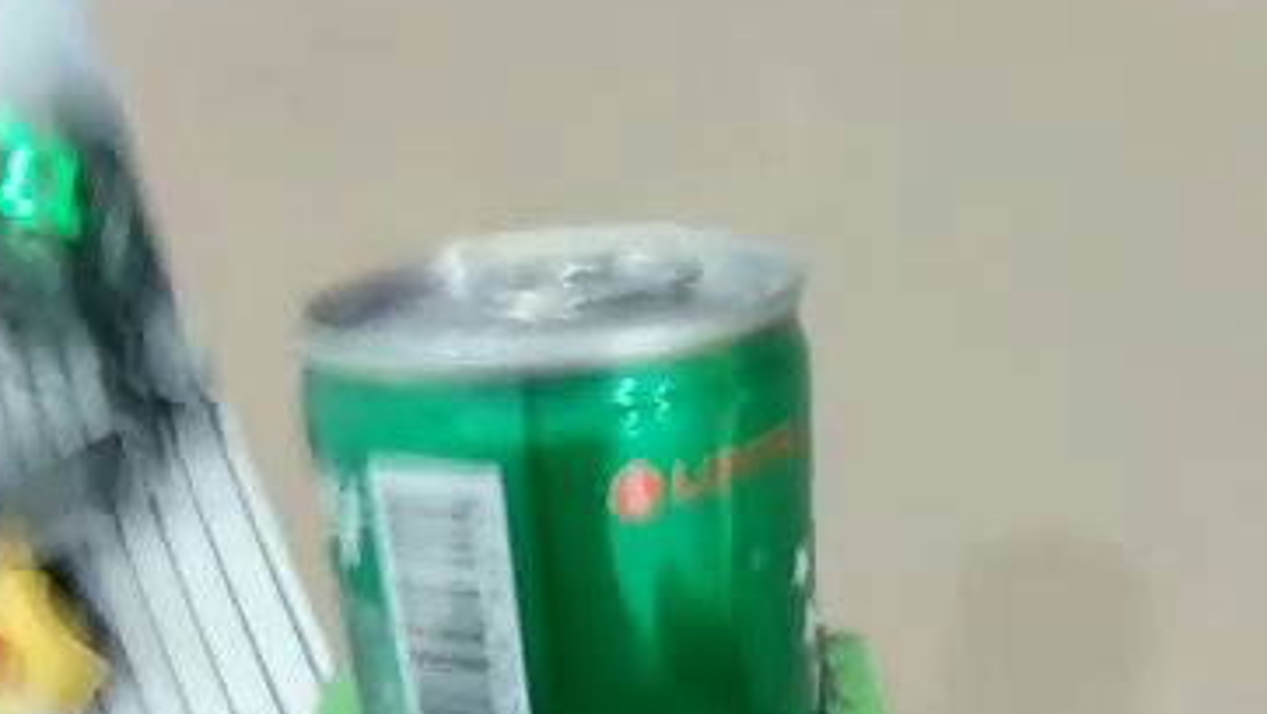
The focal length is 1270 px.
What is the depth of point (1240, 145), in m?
0.35
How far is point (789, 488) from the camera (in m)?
0.14
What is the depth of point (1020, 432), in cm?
37.6
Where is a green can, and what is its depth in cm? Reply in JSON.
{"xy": [561, 442], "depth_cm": 12.2}
